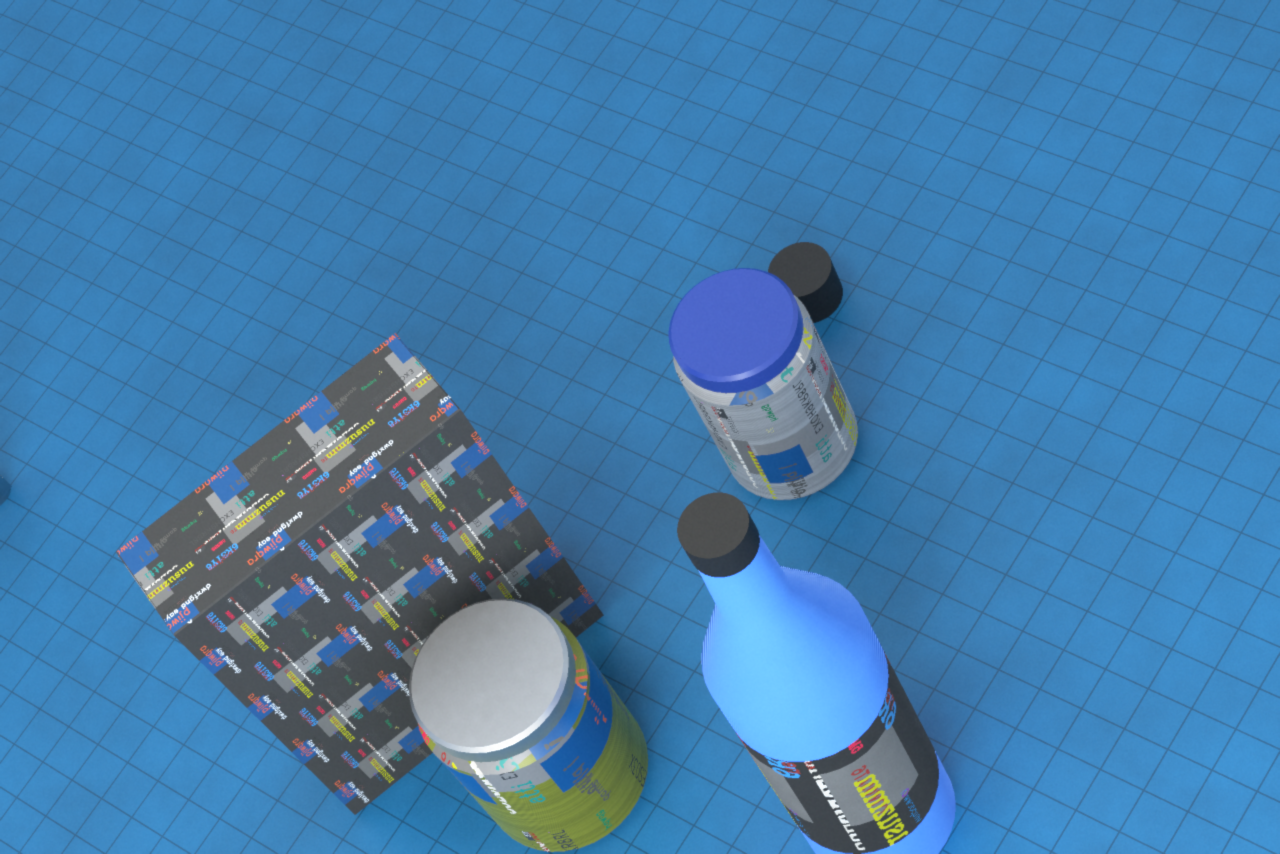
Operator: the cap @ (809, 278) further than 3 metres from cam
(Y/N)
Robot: N
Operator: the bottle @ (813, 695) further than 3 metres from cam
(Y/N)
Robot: N
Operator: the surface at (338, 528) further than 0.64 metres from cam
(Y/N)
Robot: Y
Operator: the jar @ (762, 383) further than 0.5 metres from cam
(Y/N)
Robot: Y
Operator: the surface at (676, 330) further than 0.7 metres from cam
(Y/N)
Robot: Y
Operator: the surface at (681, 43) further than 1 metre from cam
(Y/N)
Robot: Y
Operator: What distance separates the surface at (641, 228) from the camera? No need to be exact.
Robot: approx. 1.5 metres
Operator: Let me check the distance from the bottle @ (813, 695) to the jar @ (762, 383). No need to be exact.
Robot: approx. 0.2 metres
